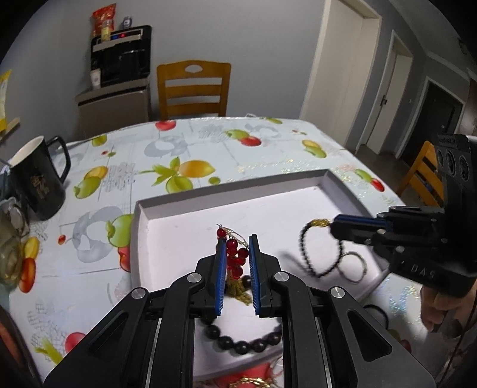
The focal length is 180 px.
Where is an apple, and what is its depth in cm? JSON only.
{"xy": [250, 142], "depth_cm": 39.4}
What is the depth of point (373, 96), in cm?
160.6
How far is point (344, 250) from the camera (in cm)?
21.3
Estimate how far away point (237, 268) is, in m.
0.131
